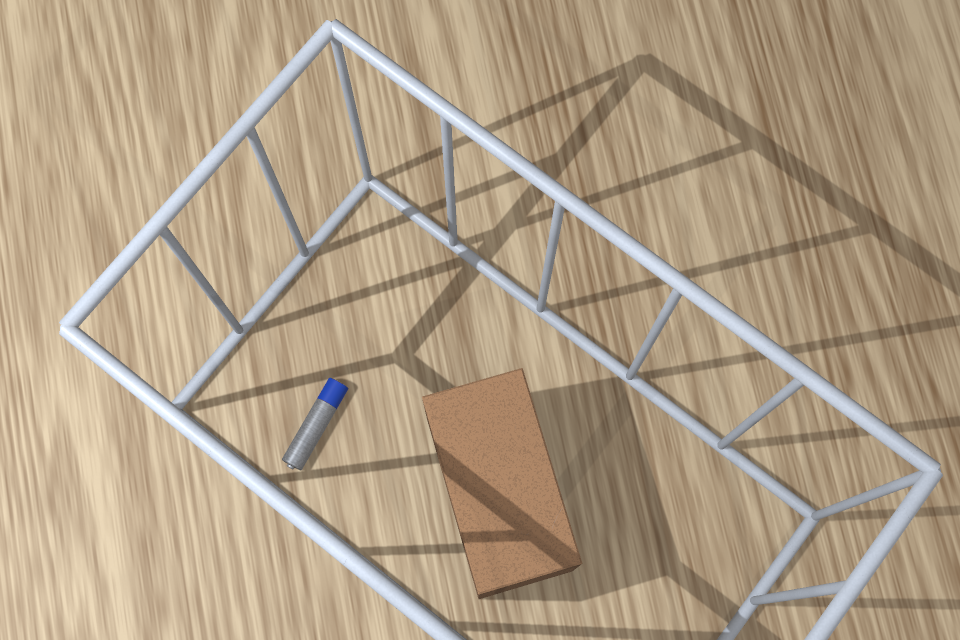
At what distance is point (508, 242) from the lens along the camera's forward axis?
643 millimetres

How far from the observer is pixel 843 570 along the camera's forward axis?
0.607 meters

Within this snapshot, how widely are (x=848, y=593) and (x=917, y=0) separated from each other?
361mm

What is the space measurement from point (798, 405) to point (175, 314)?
11.71 inches

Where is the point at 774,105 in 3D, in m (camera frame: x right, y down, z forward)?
(0.146, -0.106, 0.660)

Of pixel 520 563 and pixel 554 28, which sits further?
pixel 554 28

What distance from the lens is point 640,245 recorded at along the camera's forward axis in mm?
463

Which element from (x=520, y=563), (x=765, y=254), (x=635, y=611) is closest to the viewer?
(x=520, y=563)

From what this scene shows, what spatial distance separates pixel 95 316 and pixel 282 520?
13.4 cm

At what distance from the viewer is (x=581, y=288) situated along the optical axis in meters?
0.638

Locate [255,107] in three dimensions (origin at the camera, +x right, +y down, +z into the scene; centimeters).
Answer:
(-8.0, -7.6, 47.5)

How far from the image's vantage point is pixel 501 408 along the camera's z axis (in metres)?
0.560

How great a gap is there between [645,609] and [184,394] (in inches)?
9.19

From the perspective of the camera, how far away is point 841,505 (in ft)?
1.823

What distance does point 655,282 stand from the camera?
639mm

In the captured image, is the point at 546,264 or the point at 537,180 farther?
the point at 546,264

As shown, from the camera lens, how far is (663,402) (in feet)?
2.028
